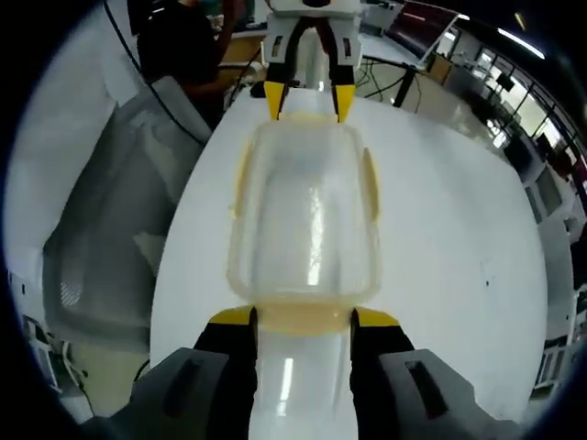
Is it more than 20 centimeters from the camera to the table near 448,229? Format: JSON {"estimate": true}
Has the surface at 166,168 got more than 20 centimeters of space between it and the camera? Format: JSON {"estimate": true}
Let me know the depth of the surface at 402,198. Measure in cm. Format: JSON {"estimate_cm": 30.0}
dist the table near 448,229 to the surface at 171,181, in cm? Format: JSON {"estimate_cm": 52.8}
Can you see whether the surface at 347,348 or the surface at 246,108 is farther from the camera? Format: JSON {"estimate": "surface at 246,108"}
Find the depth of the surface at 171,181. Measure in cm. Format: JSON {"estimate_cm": 30.9}
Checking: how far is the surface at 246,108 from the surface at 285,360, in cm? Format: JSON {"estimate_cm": 49.1}
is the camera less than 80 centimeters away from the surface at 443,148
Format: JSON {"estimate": true}
